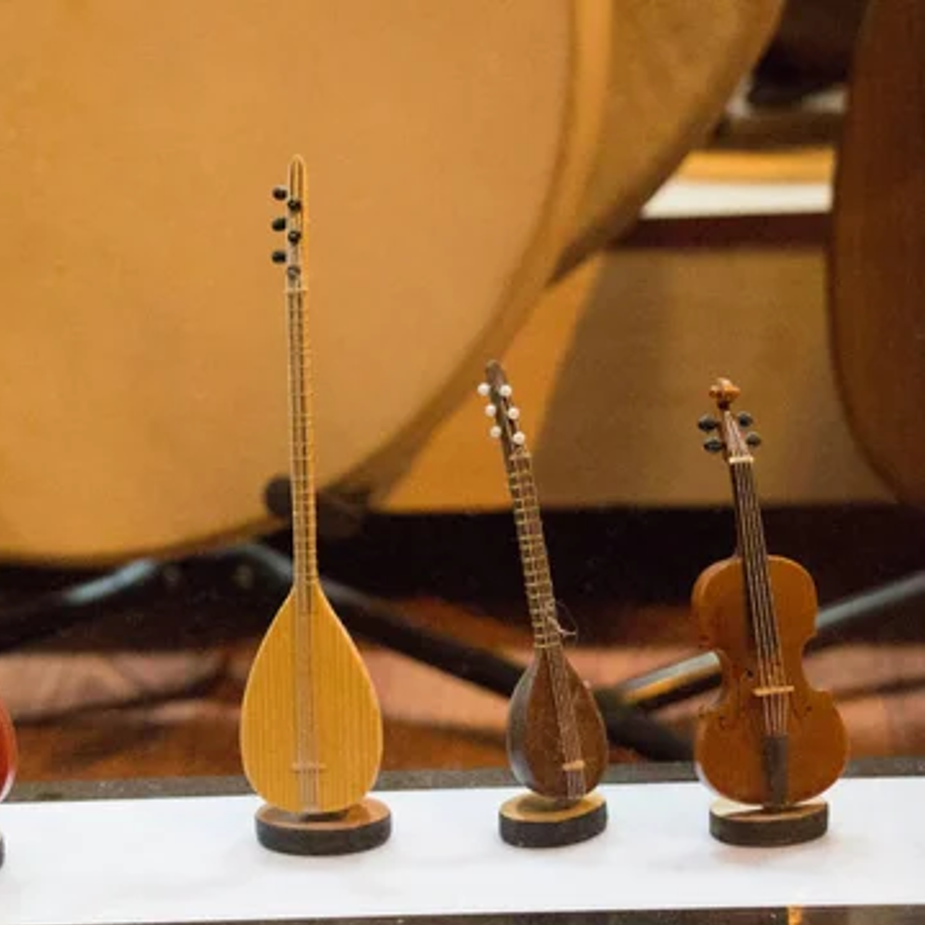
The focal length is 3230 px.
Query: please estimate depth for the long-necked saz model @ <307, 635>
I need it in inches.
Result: 41.9
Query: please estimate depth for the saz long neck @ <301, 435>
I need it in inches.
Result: 42.1
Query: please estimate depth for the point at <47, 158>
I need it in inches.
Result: 50.5
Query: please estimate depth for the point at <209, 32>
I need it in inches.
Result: 49.3
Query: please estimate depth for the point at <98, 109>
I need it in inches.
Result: 50.1
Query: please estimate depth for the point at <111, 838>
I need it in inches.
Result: 43.6
